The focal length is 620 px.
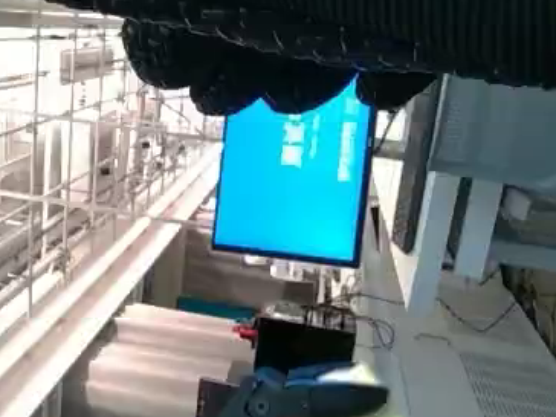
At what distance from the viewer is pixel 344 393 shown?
279 mm

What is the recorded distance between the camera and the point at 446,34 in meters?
0.06

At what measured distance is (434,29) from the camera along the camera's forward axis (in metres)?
0.06

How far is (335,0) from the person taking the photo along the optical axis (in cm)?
6.2

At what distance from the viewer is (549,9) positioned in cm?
5.6
